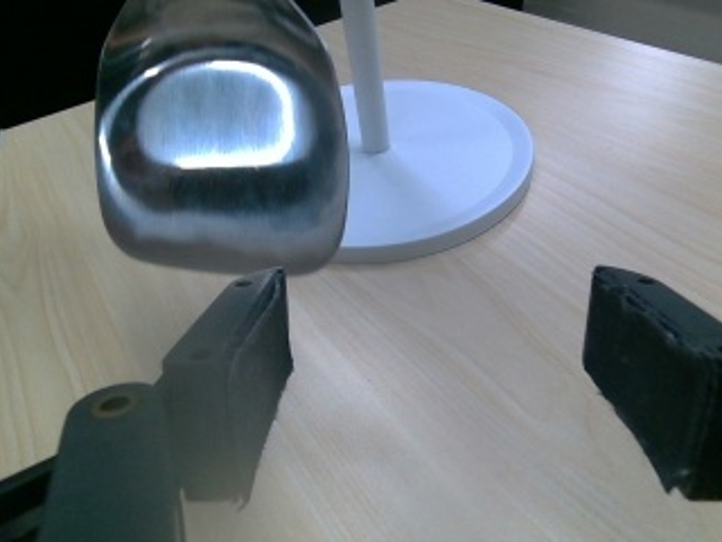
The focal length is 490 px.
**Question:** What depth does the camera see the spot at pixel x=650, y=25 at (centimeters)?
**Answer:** 126.1 cm

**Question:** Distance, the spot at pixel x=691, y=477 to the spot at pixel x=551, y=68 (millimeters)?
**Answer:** 415 mm

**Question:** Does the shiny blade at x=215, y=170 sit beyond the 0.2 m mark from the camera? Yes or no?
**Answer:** No

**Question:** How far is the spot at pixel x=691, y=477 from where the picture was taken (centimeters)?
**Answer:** 7.1 cm

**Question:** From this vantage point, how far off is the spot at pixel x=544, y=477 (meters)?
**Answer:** 0.174 m

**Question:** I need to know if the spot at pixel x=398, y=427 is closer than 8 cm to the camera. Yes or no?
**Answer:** No

